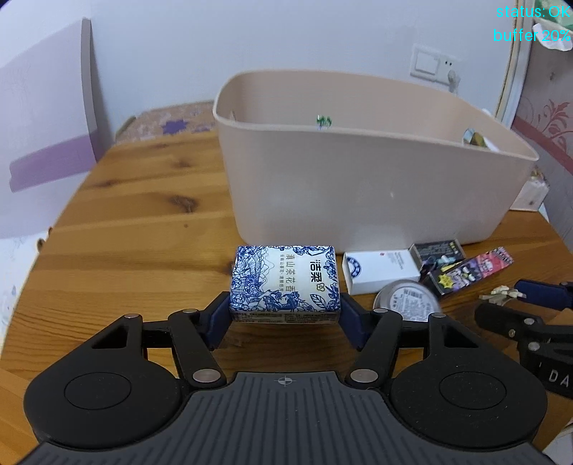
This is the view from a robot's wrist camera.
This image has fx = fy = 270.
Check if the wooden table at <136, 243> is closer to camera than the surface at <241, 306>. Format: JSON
{"value": false}
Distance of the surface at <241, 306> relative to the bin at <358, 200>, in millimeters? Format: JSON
{"value_mm": 99}
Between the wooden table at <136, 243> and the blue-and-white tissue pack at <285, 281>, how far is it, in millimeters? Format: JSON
{"value_mm": 174}
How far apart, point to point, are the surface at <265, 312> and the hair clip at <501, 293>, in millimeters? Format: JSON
{"value_mm": 170}
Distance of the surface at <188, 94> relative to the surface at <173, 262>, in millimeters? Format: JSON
{"value_mm": 498}
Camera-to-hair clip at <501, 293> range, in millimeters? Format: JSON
{"value_mm": 146}
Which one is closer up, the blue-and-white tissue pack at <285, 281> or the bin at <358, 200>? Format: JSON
{"value": "blue-and-white tissue pack"}
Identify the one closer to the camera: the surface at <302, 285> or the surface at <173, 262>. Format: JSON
{"value": "surface at <302, 285>"}
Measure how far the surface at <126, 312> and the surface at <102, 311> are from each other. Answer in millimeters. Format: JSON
{"value_mm": 26}
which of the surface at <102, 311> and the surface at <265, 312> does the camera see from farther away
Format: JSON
{"value": "surface at <102, 311>"}
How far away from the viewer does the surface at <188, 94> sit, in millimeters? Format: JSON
{"value_mm": 542}
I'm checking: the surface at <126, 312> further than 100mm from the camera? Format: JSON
{"value": true}
